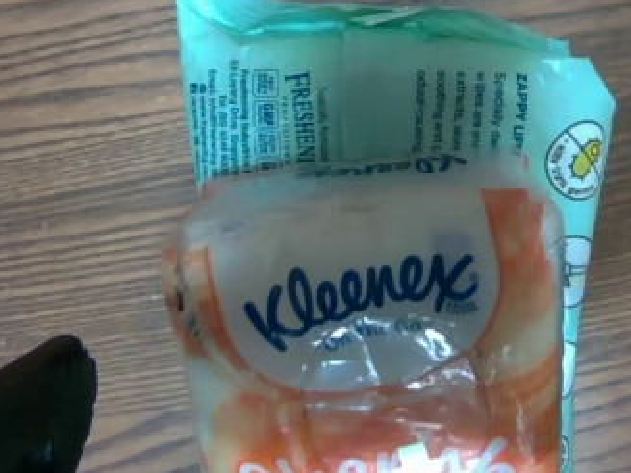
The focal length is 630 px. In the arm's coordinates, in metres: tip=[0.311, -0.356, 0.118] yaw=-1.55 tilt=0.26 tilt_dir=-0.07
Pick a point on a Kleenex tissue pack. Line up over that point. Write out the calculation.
Kleenex tissue pack: pixel (381, 287)
Where the gripper would land: (357, 372)
Error right in the picture ≈ 0.003 m
Error up in the picture ≈ 0.019 m
Picture right, in the arm's axes = (cos(yaw), sin(yaw)) = (cos(-1.55), sin(-1.55)) = (0.021, -1.000)
Picture up, in the arm's axes = (-sin(yaw), cos(yaw)) = (1.000, 0.021)
Move = error right × picture right + error up × picture up = 0.003 × (0.021, -1.000) + 0.019 × (1.000, 0.021) = (0.019, -0.003) m
Target = tip + move = (0.311, -0.356) + (0.019, -0.003) = (0.330, -0.359) m
Distance to move = √(0.019² + (-0.003)²) = 0.019 m
Lined up before the move (within 0.02 m)? 0.019 < 0.02, so yes
